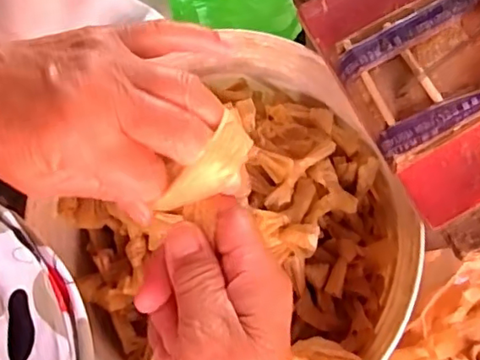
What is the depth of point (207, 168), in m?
0.263
